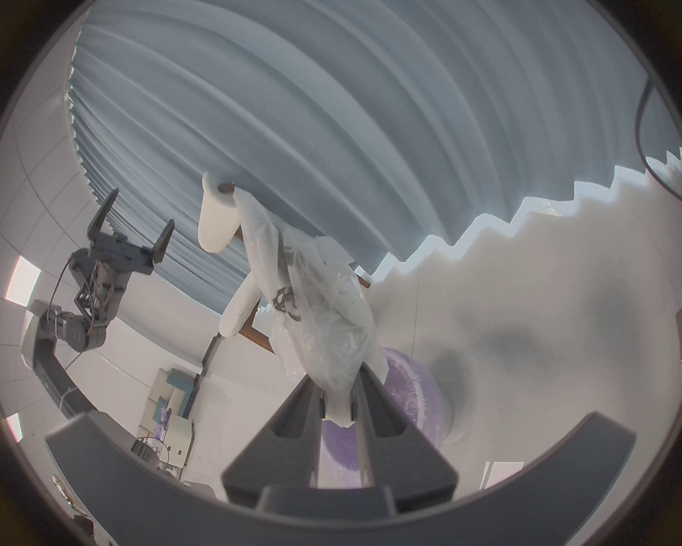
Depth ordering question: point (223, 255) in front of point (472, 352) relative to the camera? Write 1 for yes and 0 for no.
0
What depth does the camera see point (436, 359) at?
448 mm.
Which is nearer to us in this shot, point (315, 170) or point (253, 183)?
Point (315, 170).
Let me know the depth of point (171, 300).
2246 mm.
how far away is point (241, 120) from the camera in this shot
454 mm.
